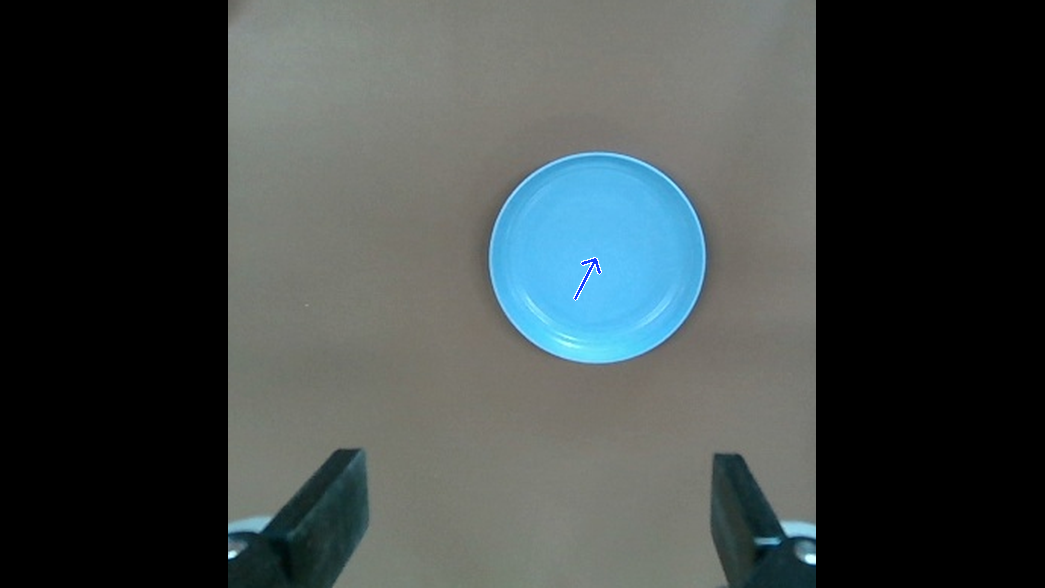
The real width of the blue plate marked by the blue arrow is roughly 199 mm.
